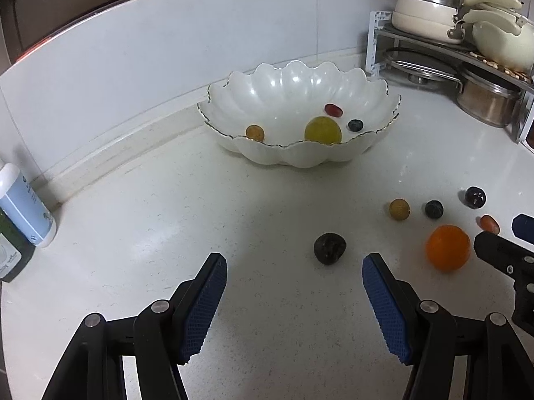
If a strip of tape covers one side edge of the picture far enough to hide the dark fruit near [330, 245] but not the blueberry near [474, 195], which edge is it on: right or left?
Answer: left
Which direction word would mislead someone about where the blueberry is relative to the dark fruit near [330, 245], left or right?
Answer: left
